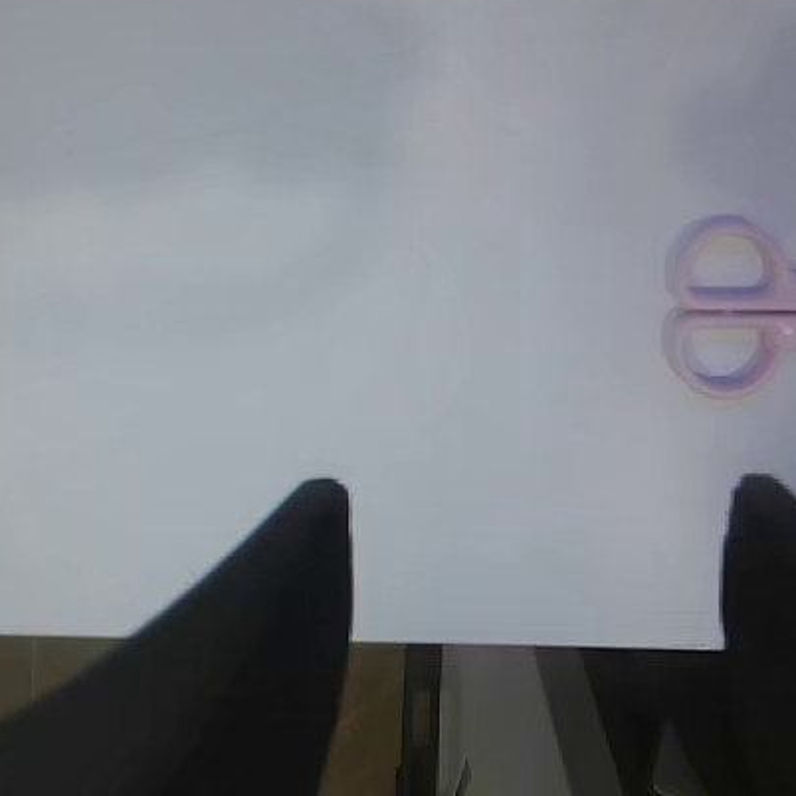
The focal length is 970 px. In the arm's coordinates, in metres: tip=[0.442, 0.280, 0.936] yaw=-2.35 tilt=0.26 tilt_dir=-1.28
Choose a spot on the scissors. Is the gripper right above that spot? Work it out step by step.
Scissors: pixel (795, 305)
Where the gripper would land: (459, 327)
Gap right in the image ≈ 0.103 m
Gap up in the image ≈ 0.006 m
Image right, in the arm's axes = (cos(yaw), sin(yaw)) = (cos(-2.35), sin(-2.35)) = (-0.703, -0.711)
Image up, in the arm's axes = (-sin(yaw), cos(yaw)) = (0.711, -0.703)
Move = gap right · image right + gap up · image up = 0.103 · (-0.703, -0.711) + 0.006 · (0.711, -0.703) = (-0.068, -0.077) m
New position = tip + move = (0.442, 0.280) + (-0.068, -0.077) = (0.374, 0.203) m
Length of the move = √((-0.068)² + (-0.077)²) = 0.103 m
Lined up (within 0.02 m)? 0.103 ≥ 0.02, so no
